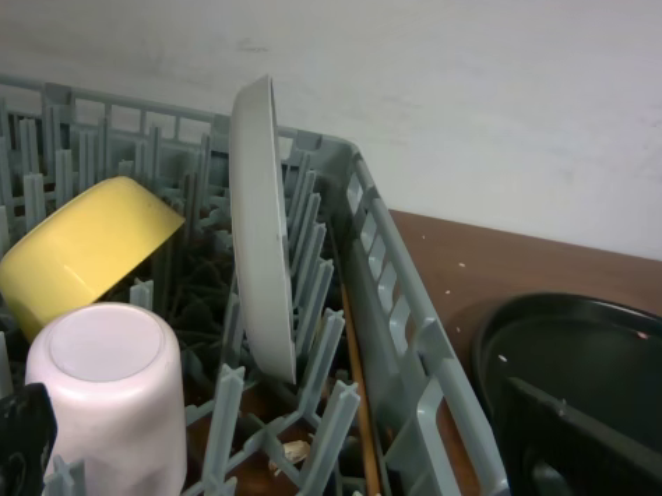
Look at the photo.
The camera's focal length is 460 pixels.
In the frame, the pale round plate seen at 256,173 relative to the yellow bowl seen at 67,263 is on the right.
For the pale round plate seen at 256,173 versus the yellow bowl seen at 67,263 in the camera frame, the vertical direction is up.
